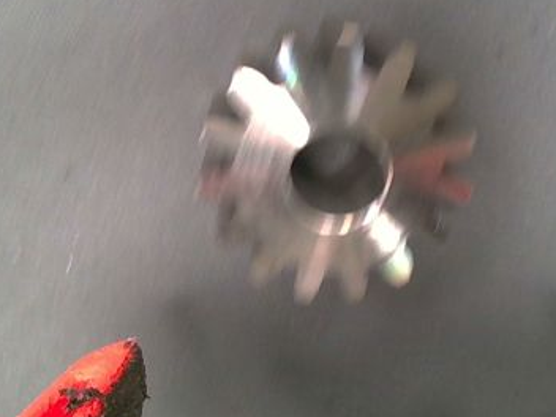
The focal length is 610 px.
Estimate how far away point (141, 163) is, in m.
0.11
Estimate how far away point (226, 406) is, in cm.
13.5
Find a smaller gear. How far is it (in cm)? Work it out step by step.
Pixel: (327, 163)
Opposite edges: (251, 269), (415, 50)
Apparent size = √((415 - 251)² + (269 - 50)²) = 274 px
True size ≈ 4.6 cm
Depth = focal length × true size / apparent size = 610 × 4.6 / 274 = 10.2 cm
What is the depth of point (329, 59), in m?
0.10
